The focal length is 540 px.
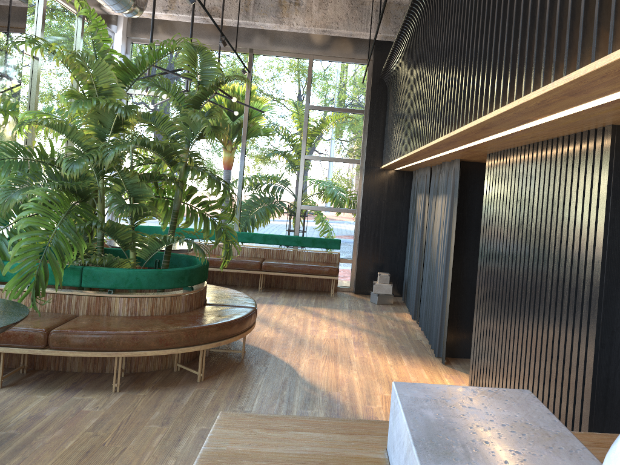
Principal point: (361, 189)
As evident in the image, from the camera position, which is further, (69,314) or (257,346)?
(257,346)

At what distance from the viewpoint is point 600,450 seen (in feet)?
4.20

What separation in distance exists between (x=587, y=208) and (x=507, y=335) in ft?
4.44

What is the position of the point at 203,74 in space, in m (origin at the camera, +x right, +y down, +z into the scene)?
(-1.52, -1.10, 5.17)

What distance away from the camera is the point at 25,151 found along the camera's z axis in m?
4.77

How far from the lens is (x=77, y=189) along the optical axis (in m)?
4.75

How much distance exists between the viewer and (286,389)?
429 cm

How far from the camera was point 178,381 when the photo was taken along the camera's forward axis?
428 cm

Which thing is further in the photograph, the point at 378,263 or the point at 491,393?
the point at 378,263

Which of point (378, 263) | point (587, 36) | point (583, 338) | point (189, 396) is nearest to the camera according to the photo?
point (587, 36)

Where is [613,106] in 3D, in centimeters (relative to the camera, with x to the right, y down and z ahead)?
(98, -32, 208)

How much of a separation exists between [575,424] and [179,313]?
3.23 meters

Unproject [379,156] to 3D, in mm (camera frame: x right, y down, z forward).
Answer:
(288, -528, 8596)

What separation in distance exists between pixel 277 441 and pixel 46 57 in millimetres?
6907

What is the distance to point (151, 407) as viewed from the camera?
3758 millimetres

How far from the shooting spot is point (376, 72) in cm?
859

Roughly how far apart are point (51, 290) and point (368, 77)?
579 centimetres

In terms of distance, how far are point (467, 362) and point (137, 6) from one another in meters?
5.63

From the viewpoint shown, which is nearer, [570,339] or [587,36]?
[587,36]

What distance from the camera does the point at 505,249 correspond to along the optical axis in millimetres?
3866

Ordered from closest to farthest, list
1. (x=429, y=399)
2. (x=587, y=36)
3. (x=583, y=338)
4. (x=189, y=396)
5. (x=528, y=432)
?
(x=528, y=432)
(x=429, y=399)
(x=587, y=36)
(x=583, y=338)
(x=189, y=396)

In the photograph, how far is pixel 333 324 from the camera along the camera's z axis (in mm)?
6496

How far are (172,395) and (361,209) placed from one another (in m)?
4.97
